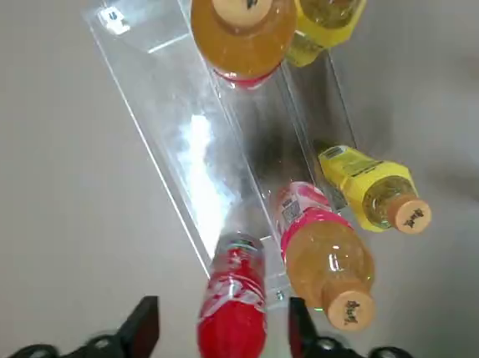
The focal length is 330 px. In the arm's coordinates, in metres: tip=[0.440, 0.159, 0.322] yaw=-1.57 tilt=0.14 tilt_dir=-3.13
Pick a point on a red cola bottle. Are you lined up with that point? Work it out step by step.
Red cola bottle: at (232, 321)
Where the gripper would land: (239, 179)
Gap right in the image ≈ 0.001 m
Gap up in the image ≈ -0.036 m
Image right, in the arm's axes = (cos(yaw), sin(yaw)) = (cos(-1.57), sin(-1.57)) = (0.001, -1.000)
Image up, in the arm's axes = (-sin(yaw), cos(yaw)) = (1.000, 0.001)
Move = gap right * image right + gap up * image up = 0.001 * (0.001, -1.000) + (-0.036) * (1.000, 0.001) = (-0.036, -0.001) m
Goal = tip + move = (0.440, 0.159) + (-0.036, -0.001) = (0.404, 0.158) m
Distance to move = sqrt((-0.036)^2 + (-0.001)^2) = 0.036 m
Lined up (within 0.02 m)? 0.036 >= 0.02, so no
